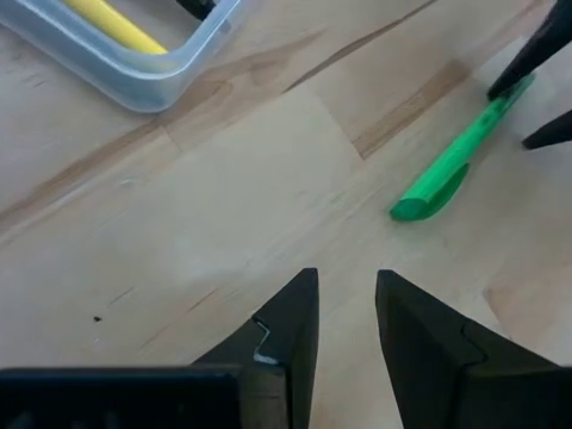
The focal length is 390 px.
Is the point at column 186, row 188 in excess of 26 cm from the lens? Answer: no
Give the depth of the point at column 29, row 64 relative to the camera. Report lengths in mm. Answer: approx. 132 mm
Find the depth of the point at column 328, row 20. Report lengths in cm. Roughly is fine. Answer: approx. 18 cm
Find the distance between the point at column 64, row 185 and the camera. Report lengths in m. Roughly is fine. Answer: approx. 0.13 m
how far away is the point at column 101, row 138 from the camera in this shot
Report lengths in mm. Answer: approx. 136 mm
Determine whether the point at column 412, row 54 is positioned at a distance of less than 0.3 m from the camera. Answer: yes
